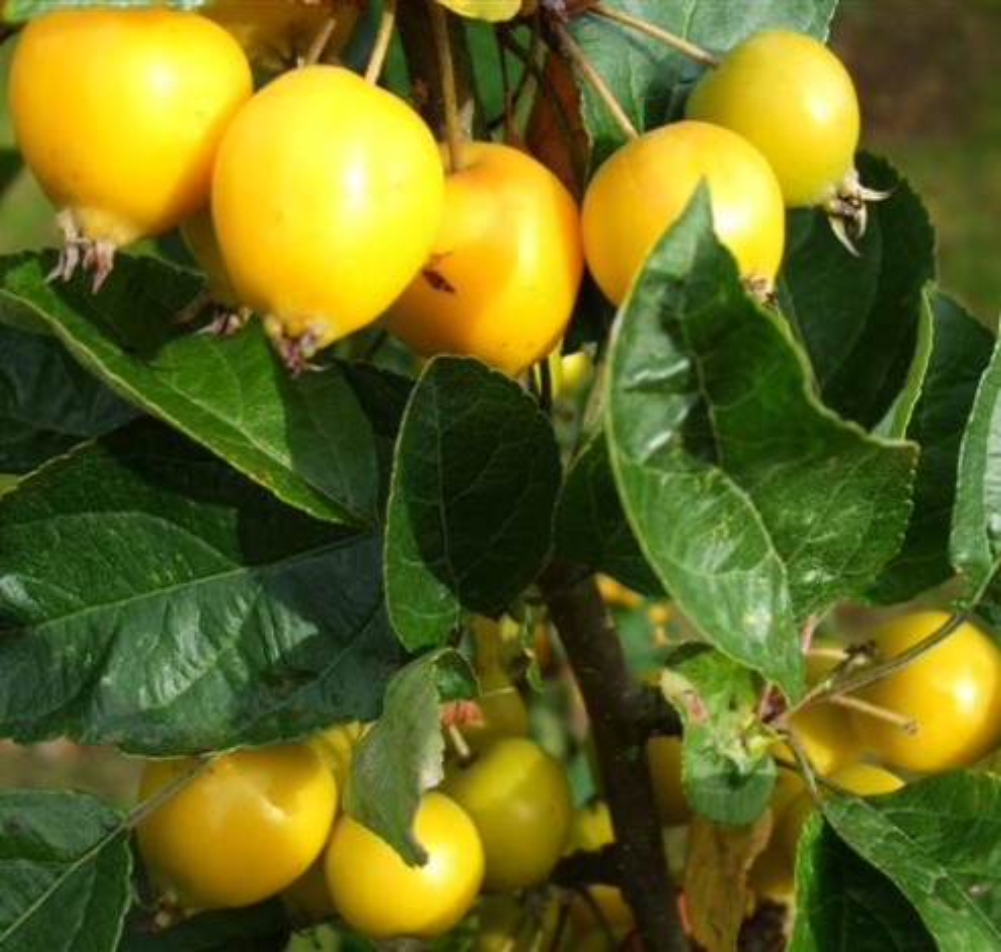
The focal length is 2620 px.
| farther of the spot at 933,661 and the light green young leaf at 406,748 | The spot at 933,661. |
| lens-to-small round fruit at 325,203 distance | 28.8 cm. |
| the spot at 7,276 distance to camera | 31.9 cm. |
